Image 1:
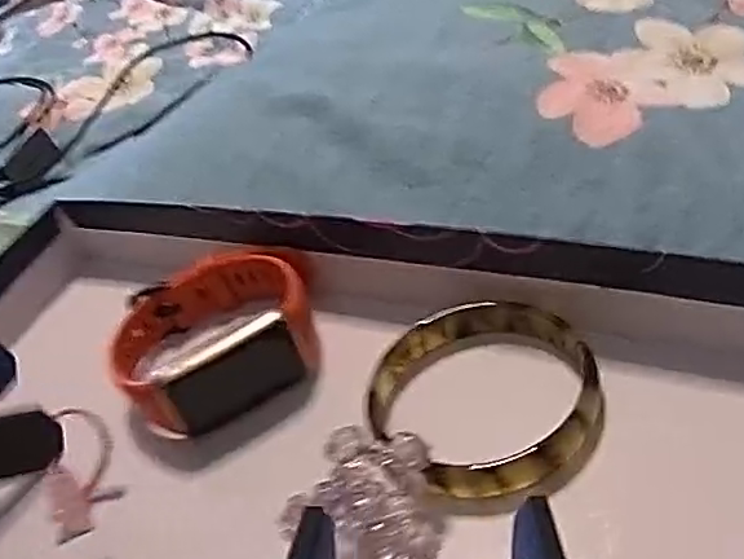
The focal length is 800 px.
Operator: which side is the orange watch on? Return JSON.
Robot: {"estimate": "left"}
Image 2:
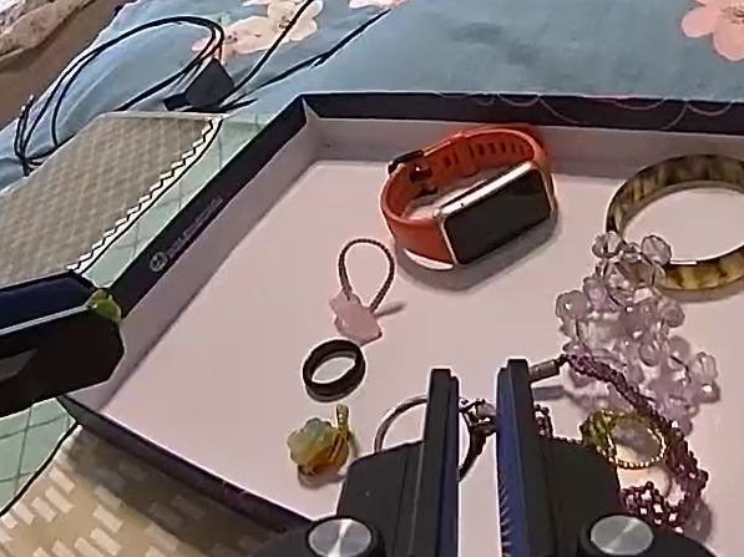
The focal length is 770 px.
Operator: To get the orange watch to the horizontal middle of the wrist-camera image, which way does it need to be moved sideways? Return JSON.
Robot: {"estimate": "left"}
